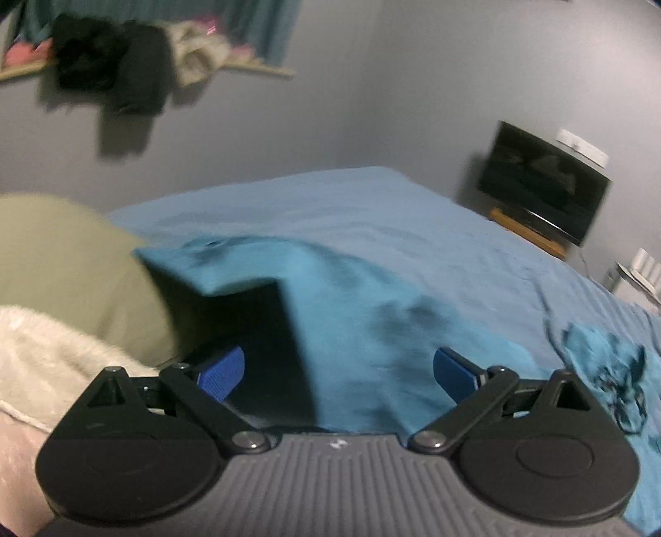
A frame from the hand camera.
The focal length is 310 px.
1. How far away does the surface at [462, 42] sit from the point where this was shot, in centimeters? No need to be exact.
Around 163 centimeters.
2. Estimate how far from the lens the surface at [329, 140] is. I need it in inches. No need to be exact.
Around 90 inches.
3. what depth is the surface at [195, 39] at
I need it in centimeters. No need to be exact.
Around 113 centimeters.
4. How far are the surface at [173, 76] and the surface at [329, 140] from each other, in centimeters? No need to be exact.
Around 140 centimeters.
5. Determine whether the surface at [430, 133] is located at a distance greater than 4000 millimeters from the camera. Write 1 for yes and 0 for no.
0
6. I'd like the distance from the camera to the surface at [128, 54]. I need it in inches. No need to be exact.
Around 32 inches.
